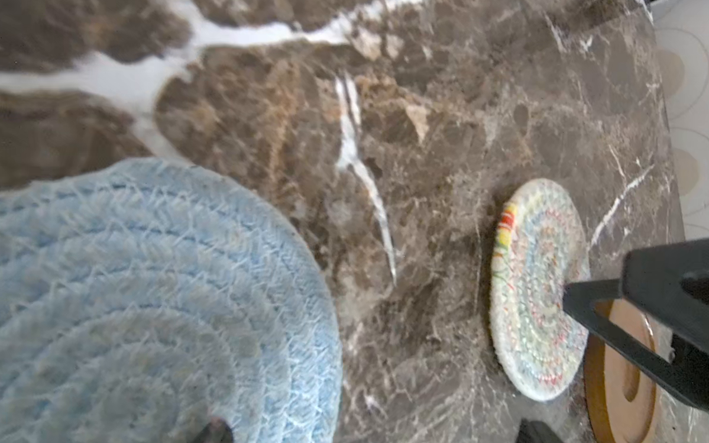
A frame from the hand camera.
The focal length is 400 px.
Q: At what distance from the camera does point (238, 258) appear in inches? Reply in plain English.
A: It's roughly 4.2 in from the lens.
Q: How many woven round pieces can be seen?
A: There are two.
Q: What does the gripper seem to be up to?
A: It seems to be reaching for or handling the small multicoloured woven round.
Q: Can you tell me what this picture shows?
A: A large light blue woven mat, a smaller pale multicoloured woven round and a tan-brown round object sit on a brown marble-patterned surface with white veins, with a black gripper reaching in from the right.
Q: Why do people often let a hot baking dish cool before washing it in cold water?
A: A sudden change in temperature can crack or warp the dish.
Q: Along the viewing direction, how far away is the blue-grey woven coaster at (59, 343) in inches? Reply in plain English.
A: 3.2 in.
